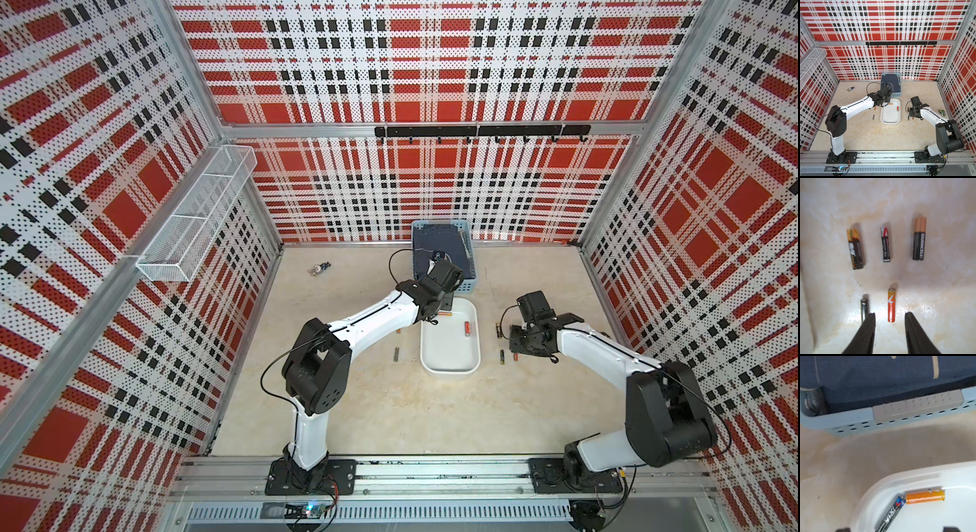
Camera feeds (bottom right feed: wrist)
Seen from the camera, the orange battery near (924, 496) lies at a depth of 0.231 metres.
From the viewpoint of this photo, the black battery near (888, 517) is 0.230 metres away.
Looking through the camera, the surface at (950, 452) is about 0.251 metres away.
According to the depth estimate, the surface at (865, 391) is 0.188 metres from the camera.
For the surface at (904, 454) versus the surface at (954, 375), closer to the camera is the surface at (954, 375).
